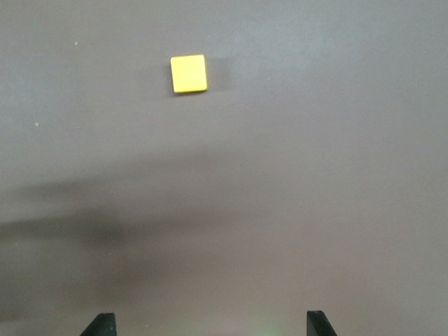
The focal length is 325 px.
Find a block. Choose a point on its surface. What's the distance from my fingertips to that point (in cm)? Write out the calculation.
Where the fingertips would meet: pixel (211, 317), depth ~ 16.4 cm
Block: pixel (188, 75), depth ~ 49.5 cm
Forward = object depth - fingertip depth = 49.5 - 16.4 = 33.1 cm
Right of the fingertips ~ -5.7 cm
Down from the fingertips ~ -25.0 cm
Straight-line distance = sqrt(forward**2 + right**2 + down**2) = sqrt(33.1**2 + (-5.7)**2 + (-25.0)**2) = 41.9 cm
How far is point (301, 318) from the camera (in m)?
0.68
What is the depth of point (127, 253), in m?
0.62
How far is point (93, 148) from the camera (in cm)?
55.8
